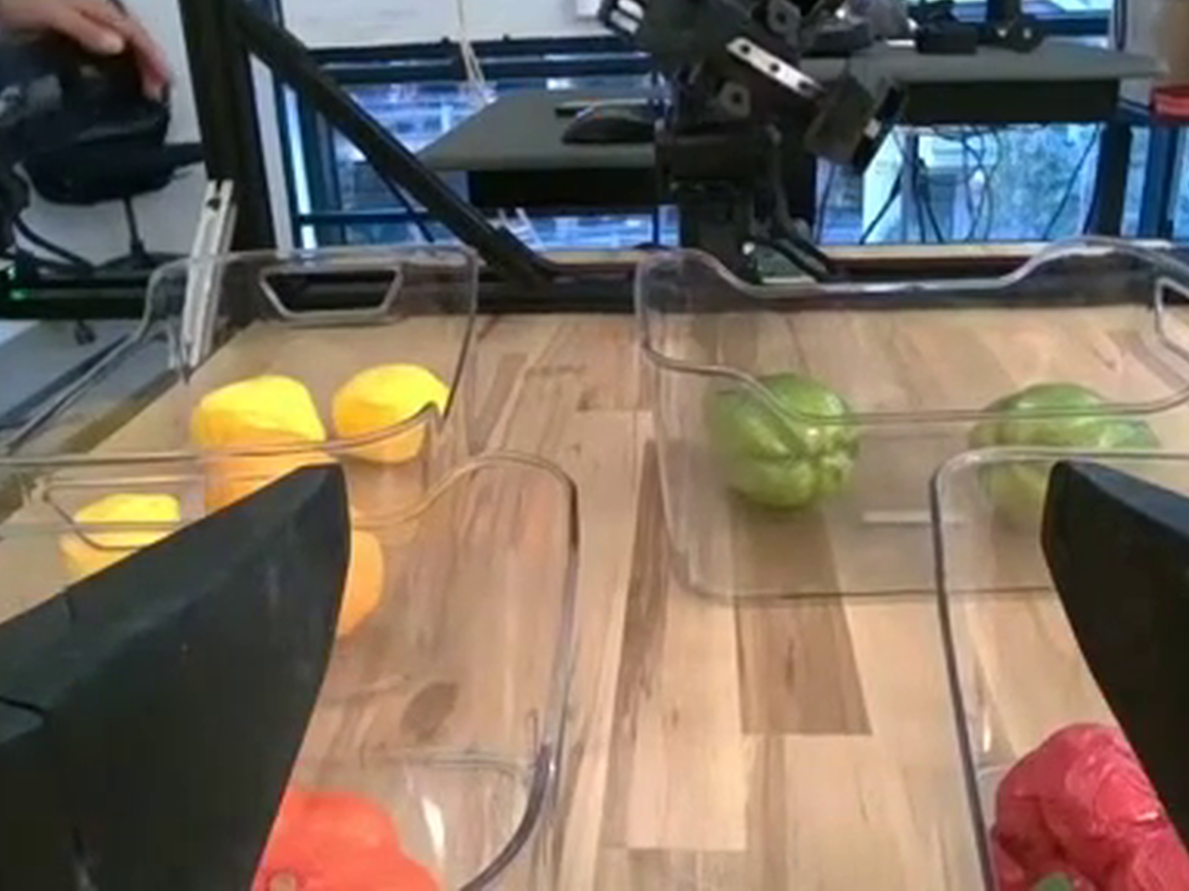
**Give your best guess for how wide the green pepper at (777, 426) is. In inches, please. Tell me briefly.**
Just about 2.4 inches.

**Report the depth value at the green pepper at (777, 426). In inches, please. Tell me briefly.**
That's 17.7 inches.

